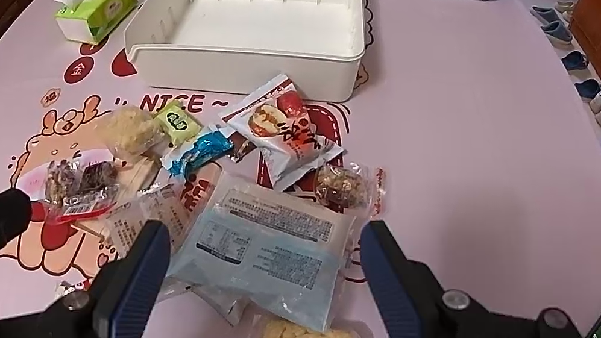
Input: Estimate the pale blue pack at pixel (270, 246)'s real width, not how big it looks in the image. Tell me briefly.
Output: My estimate is 14.2 cm.
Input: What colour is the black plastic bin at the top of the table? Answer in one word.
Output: White
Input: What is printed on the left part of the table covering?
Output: It has a cartoon character with red and orange markings and some lettering.
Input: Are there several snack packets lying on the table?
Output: Yes, there are several.
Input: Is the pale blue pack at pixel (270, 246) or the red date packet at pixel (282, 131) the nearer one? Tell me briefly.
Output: It's the pale blue pack.
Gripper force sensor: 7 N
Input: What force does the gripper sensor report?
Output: It reports 7 N.
